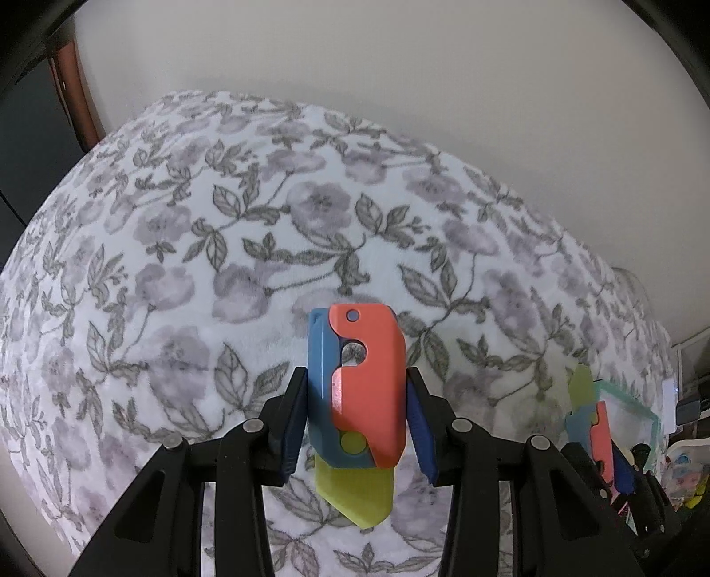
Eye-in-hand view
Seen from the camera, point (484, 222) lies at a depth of 27.5 centimeters.
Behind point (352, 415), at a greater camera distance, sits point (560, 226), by 22.5 centimeters.
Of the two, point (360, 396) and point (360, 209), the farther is point (360, 209).
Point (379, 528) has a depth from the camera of 14.0 centimeters.
